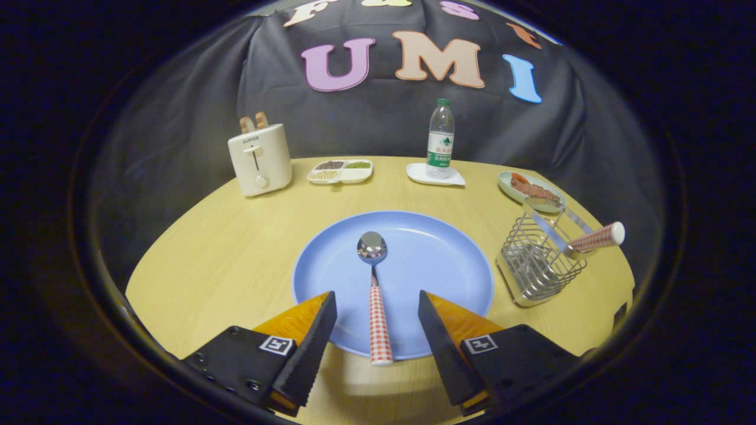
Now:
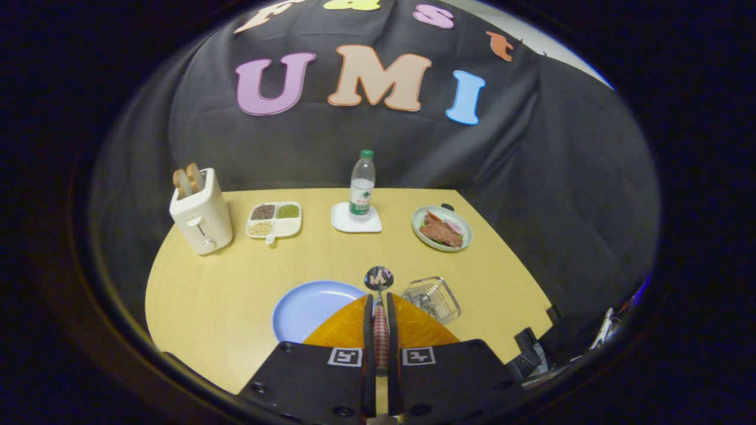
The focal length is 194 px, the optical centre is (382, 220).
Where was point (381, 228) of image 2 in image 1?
[465, 183]
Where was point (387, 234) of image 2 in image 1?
[472, 191]
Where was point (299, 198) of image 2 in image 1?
[371, 159]
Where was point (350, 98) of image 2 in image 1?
[417, 73]
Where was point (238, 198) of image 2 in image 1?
[304, 161]
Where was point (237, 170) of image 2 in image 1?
[306, 142]
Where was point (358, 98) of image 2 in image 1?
[424, 73]
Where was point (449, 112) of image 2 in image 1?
[512, 90]
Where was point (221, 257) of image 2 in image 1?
[271, 199]
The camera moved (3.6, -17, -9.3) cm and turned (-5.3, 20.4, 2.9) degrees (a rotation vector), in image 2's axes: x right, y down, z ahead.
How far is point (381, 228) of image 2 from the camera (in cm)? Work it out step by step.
In image 1: (465, 183)
Lens distortion: too large to triangulate
Depth by eye ≈ 55.5 cm
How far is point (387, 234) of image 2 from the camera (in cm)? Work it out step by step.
In image 1: (472, 191)
Lens distortion: too large to triangulate
Depth by eye ≈ 54.9 cm
